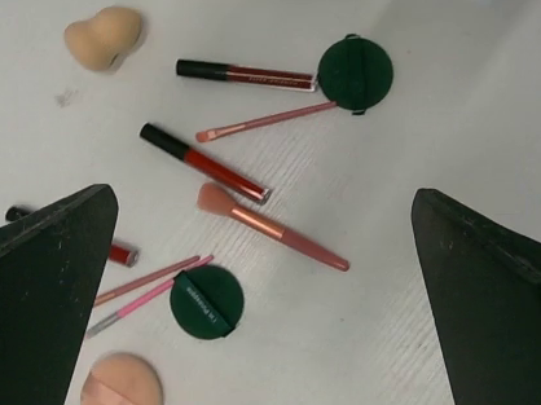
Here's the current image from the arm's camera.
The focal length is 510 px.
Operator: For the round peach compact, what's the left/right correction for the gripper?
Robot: left by 0.106 metres
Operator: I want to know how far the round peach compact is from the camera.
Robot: 0.347 metres
